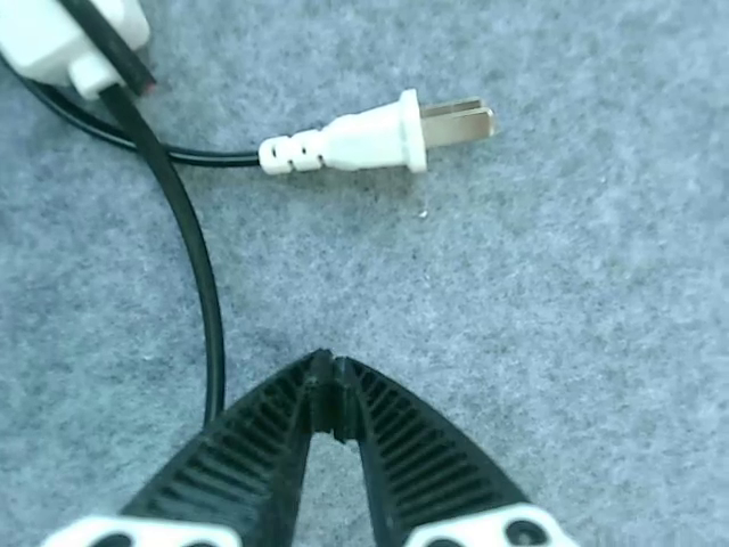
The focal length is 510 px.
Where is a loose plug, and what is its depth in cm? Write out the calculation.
Location: (366, 138)
Edges: (297, 132), (494, 129)
Size in the image = sqrt((494 - 297)^2 + (132 - 129)^2) = 197 px
True size: about 4.7 cm
Depth = focal length * true size / size in the image = 510 * 4.7 / 197 = 12.2 cm
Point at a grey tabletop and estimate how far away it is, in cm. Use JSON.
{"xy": [591, 285], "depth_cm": 14.2}
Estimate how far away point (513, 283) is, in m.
0.141
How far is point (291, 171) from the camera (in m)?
0.136
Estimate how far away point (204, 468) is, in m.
0.088
